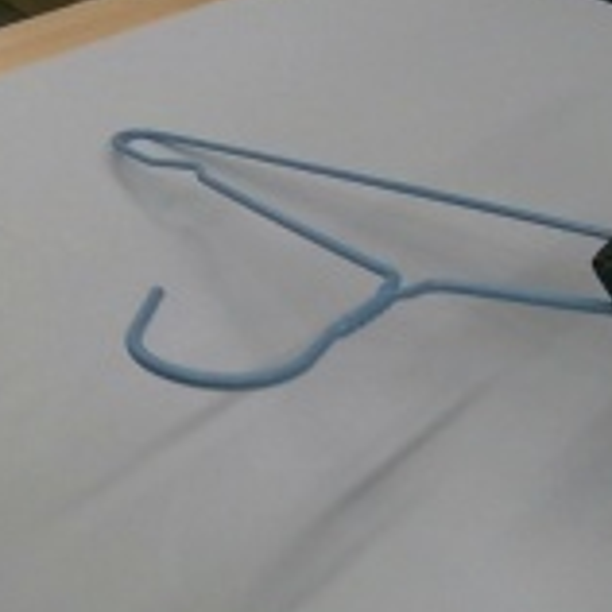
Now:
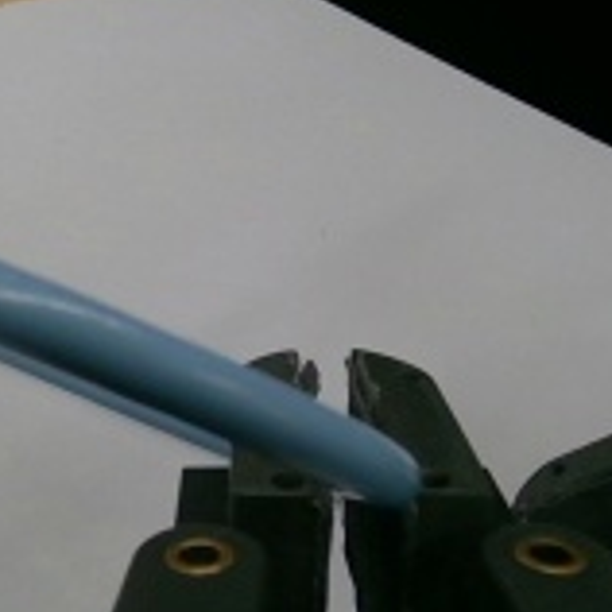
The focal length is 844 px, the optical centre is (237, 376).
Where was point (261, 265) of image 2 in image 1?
[438, 170]
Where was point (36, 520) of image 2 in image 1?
[297, 329]
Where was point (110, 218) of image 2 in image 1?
[324, 146]
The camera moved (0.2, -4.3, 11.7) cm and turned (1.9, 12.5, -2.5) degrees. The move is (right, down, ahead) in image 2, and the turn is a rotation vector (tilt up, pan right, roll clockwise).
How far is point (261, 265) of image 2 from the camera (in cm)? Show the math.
Match in image 1: (438, 170)
Lens distortion: small
Without the rotation = (438, 170) rotated by (-1.9, -12.5, 2.5) degrees = (257, 210)
Shift in y = 210 − 265 = -55 px
Pixels from centre = 210 − 376 = -166 px
Depth = (focal length × move down − pixels from centre × move ahead) ÷ shift = (844 × (-4.3) − (-166) × 11.7) ÷ (-55) = (-3629.2 − (-1942.2)) ÷ (-55) = -1687 ÷ (-55) = 30.7 cm
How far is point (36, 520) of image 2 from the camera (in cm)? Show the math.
Match in image 1: (297, 329)
Lens distortion: small
Without the rotation = (297, 329) rotated by (-1.9, -12.5, 2.5) degrees = (113, 355)
Shift in y = 355 − 520 = -165 px
Pixels from centre = 355 − 376 = -21 px
Depth = (focal length × move down − pixels from centre × move ahead) ÷ shift = (844 × (-4.3) − (-21) × 11.7) ÷ (-165) = (-3629.2 − (-245.7)) ÷ (-165) = -3383.5 ÷ (-165) = 20.5 cm
